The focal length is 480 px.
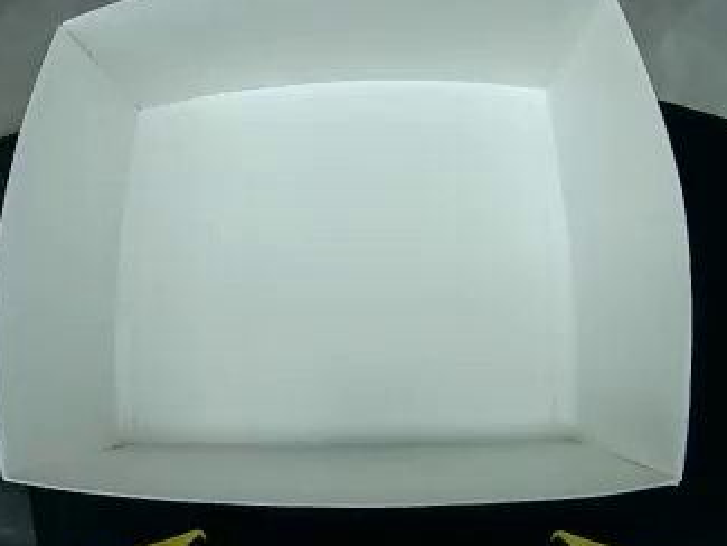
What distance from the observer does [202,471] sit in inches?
9.99

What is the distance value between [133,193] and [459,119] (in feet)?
0.924

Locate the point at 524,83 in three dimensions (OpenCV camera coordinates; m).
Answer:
(0.137, -0.172, 0.377)

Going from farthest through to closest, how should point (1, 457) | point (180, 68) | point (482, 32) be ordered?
point (180, 68)
point (482, 32)
point (1, 457)

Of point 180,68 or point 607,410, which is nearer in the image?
point 607,410

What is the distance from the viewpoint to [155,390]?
342 mm

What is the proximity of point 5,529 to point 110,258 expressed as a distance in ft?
0.987

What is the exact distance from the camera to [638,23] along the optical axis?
12.76 inches

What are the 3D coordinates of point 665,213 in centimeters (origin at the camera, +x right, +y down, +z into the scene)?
(16.1, -3.9, 21.8)

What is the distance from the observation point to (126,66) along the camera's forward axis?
0.325 meters

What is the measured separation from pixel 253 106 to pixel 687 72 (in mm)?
412

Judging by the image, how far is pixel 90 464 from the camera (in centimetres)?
25.2

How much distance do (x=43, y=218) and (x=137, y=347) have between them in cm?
13.5

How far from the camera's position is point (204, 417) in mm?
337

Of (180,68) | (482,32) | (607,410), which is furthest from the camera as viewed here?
(180,68)

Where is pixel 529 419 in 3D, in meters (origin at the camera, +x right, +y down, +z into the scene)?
(0.126, 0.108, 0.329)

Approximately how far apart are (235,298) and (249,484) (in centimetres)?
16.0

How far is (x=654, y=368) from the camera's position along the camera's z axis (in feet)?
0.736

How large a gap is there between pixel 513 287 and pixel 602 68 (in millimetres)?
180

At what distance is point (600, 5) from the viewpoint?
0.841 ft

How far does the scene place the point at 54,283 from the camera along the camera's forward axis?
0.899ft

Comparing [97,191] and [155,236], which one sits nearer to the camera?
[97,191]
